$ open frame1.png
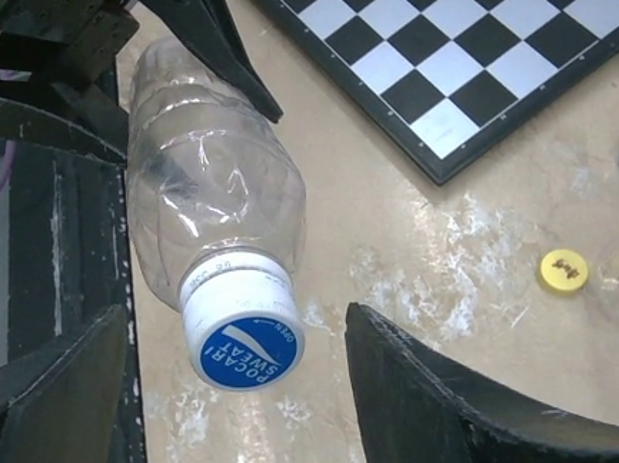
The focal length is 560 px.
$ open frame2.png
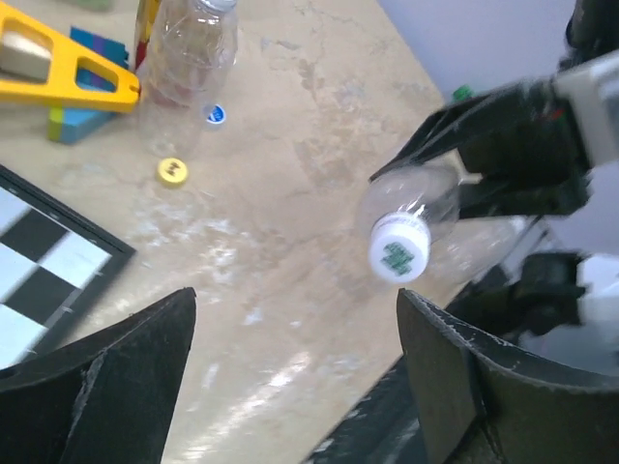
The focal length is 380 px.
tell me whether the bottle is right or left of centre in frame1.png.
Left
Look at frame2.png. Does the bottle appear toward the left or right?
Left
